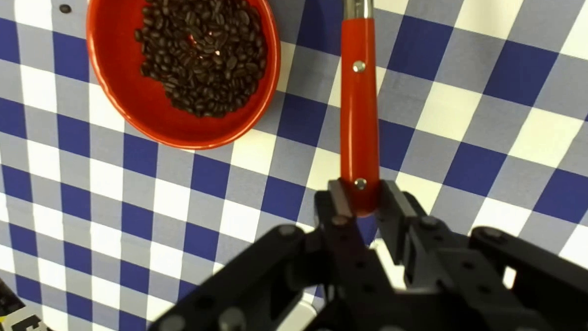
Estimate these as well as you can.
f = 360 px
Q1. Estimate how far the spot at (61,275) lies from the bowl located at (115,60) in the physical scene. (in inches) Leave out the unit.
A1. 13.0

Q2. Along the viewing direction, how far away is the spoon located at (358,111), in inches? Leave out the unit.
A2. 6.5

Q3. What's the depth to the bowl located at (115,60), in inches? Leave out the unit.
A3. 12.4

